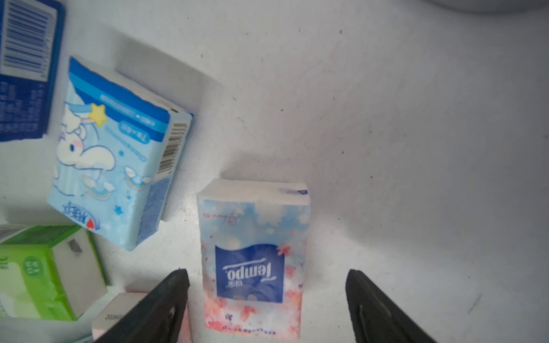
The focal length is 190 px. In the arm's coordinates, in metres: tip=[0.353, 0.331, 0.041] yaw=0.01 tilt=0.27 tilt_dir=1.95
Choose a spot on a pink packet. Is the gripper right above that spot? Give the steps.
Pink packet: pixel (252, 255)
Spot straight below the gripper: (268, 281)
Error right in the image: about -0.008 m
Error up in the image: about 0.015 m
Image right, in the arm's axes = (cos(yaw), sin(yaw)) = (cos(0.01), sin(0.01)) = (1.000, 0.010)
Image up, in the arm's axes = (-sin(yaw), cos(yaw)) = (-0.010, 1.000)
Move = error right * image right + error up * image up = -0.008 * (1.000, 0.010) + 0.015 * (-0.010, 1.000) = (-0.008, 0.015) m
Goal = tip + move = (0.353, 0.331) + (-0.008, 0.015) = (0.345, 0.346) m
Distance to move = sqrt((-0.008)^2 + 0.015^2) = 0.017 m
Lined up (within 0.02 m)? 0.017 < 0.02, so yes
